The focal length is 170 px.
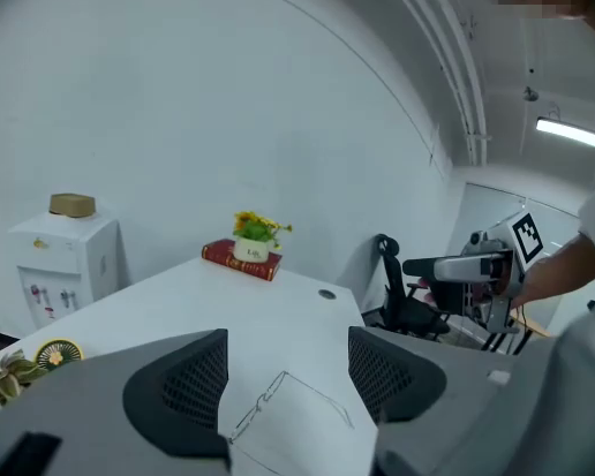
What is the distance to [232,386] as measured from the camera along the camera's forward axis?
20.8 centimetres

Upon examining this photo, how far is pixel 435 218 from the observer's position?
2176mm

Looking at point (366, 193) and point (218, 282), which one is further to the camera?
point (366, 193)

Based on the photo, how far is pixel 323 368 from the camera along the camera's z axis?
297 millimetres

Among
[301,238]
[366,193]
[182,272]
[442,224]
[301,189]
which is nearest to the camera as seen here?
[182,272]

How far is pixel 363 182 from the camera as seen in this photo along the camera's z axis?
1204 millimetres

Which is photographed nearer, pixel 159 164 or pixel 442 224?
pixel 159 164

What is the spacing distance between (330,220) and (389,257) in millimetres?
638

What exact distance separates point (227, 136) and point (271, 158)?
0.229 m

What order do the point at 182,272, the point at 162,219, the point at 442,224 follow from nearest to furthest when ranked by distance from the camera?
the point at 182,272 < the point at 162,219 < the point at 442,224

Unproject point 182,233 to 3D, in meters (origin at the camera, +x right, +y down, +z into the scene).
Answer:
(-0.504, -0.022, 0.681)

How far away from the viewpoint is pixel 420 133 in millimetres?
1491

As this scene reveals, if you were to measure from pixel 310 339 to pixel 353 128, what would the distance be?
1194mm

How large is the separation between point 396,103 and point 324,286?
160.8cm

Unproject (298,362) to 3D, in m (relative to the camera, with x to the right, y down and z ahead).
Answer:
(0.003, 0.243, 0.297)

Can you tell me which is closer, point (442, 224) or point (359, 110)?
point (359, 110)

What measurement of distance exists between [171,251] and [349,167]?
3.720 ft

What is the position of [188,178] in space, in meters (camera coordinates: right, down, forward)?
(-0.453, -0.254, 0.635)

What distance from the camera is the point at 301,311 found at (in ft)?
1.559

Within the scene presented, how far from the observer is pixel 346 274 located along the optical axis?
1427mm

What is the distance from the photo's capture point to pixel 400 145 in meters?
1.334

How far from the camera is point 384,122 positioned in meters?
1.153

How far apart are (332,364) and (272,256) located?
0.470 m
